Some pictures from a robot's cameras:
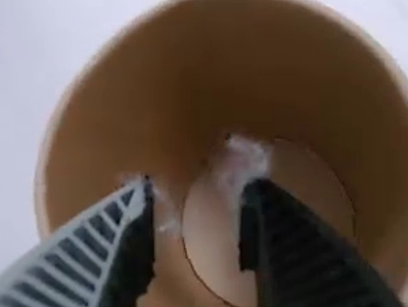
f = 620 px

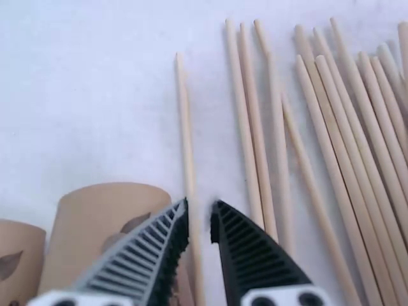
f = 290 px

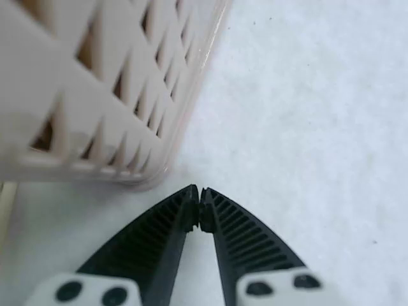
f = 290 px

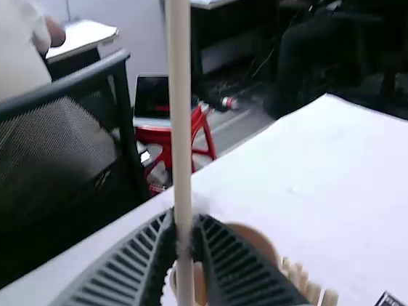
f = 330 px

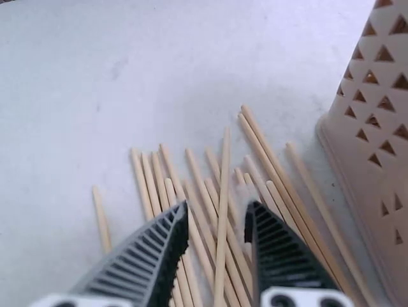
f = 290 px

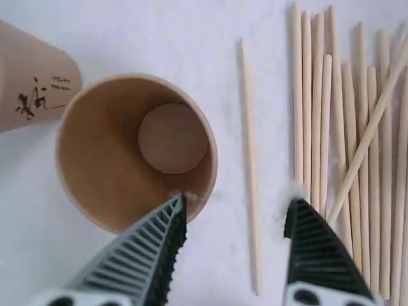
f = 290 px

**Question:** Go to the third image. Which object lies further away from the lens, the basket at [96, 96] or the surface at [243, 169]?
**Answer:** surface at [243, 169]

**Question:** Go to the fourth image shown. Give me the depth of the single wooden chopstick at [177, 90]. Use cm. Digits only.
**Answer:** 11.1

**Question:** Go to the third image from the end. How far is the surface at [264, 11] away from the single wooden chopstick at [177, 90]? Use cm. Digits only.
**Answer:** 266.3

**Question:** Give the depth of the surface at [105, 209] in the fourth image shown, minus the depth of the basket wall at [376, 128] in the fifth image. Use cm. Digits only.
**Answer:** 60.7

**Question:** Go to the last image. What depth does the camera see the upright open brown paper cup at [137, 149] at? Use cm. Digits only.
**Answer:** 21.4

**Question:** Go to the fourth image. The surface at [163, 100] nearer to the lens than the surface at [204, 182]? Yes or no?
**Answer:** No.

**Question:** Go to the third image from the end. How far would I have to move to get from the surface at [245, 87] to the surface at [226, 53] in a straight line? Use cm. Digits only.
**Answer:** 30.6

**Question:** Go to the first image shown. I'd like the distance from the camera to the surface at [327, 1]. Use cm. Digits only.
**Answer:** 32.0

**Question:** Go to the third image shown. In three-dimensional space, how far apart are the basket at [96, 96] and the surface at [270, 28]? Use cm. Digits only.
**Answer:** 11.5

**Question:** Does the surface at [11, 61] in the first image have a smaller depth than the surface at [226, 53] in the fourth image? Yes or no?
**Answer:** Yes.

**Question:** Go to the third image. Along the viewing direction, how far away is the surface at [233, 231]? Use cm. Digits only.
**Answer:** 9.6

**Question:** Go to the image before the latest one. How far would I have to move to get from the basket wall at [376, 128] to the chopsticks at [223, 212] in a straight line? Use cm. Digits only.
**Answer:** 10.6

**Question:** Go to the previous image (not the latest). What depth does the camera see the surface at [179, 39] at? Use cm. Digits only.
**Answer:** 27.5

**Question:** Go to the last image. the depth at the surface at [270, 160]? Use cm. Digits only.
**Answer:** 21.0

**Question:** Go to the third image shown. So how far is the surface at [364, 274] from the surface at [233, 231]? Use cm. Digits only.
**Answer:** 8.0

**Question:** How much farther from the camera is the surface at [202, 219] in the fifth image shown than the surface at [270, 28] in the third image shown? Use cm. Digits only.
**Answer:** 5.7

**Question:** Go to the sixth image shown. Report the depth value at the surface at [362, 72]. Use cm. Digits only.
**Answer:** 19.4

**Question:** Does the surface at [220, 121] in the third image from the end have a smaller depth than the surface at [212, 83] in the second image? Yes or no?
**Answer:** No.

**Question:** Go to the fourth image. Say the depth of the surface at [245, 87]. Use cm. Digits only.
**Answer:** 256.5

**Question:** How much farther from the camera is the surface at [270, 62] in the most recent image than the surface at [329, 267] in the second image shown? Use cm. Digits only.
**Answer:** 6.2

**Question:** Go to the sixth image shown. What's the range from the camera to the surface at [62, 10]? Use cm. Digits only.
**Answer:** 21.1

